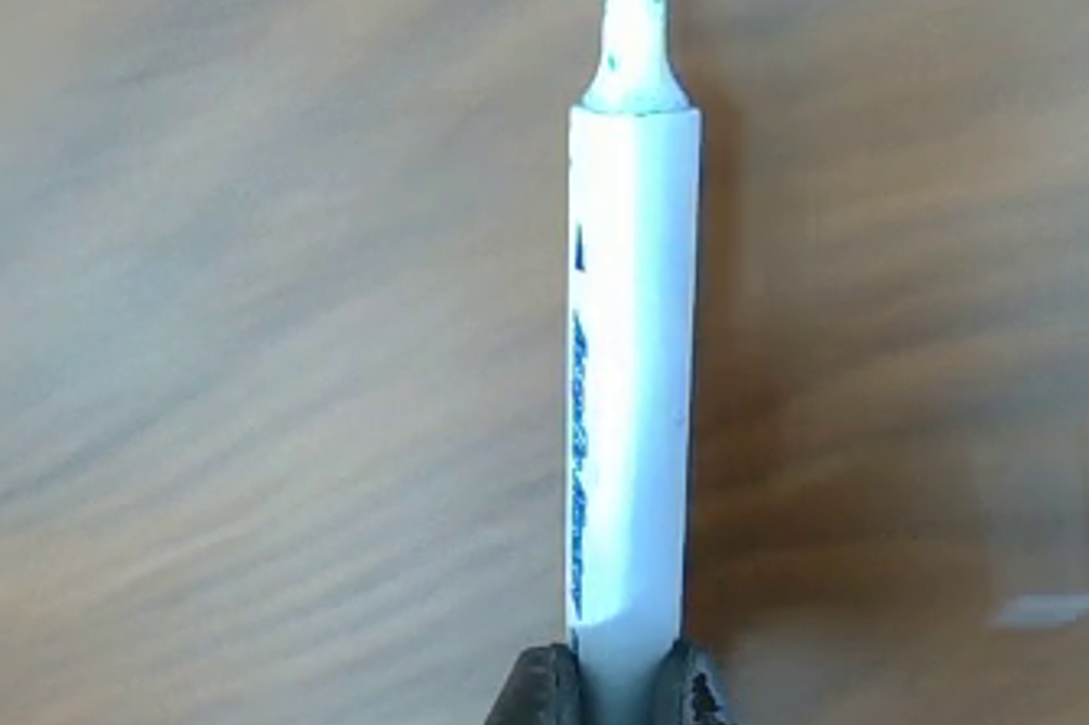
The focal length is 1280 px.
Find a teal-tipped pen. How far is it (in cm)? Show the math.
Position in the image: (632, 342)
Opposite edges: (568, 397), (692, 399)
Size in the image = √((692 − 568)² + (399 − 397)²) = 124 px
Real size ≈ 1.3 cm
Distance from the camera = focal length × real size ÷ size in the image = 1280 × 1.3 ÷ 124 = 13.4 cm
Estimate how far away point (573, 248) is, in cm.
12.5
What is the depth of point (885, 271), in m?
0.147
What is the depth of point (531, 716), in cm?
12.0
